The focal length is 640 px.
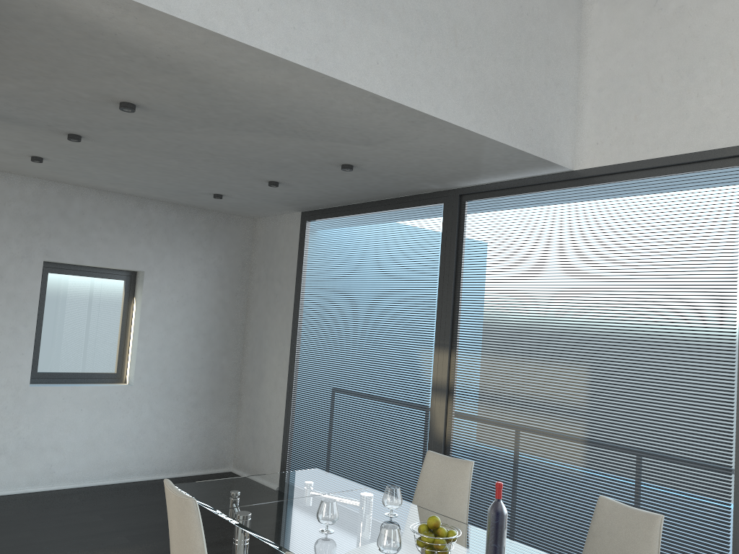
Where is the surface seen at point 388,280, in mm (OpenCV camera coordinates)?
(156, 27, 5225)

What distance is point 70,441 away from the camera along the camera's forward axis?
18.8 feet

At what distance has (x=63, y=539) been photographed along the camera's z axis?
446cm

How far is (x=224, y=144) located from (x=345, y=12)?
4.80ft

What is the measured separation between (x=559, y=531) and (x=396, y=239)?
2.48 metres

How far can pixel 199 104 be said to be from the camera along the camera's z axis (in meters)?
3.28

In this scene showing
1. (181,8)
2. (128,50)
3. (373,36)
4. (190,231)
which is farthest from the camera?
(190,231)

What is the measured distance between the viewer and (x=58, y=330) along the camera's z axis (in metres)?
5.87

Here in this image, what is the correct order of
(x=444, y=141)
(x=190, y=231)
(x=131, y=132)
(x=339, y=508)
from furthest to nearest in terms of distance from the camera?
(x=190, y=231) → (x=131, y=132) → (x=444, y=141) → (x=339, y=508)

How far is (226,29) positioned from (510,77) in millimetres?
1777

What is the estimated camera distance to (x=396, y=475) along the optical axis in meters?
4.94

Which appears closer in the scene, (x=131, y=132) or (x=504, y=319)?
(x=131, y=132)

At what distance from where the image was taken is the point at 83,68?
2.90 meters

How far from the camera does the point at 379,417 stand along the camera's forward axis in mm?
5135

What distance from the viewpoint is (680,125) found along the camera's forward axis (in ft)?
11.6

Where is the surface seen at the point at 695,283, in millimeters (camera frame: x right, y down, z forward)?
(1738, 33, 3413)

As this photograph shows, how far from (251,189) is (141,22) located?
9.80 ft

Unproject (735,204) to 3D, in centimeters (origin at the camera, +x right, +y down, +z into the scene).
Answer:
(189, -37, 330)

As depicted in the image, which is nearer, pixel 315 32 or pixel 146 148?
pixel 315 32

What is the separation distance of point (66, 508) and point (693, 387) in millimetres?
4683

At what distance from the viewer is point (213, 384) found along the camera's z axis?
6.64 meters

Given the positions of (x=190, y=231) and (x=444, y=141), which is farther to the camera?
(x=190, y=231)

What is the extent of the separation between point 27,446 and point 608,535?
4847 mm
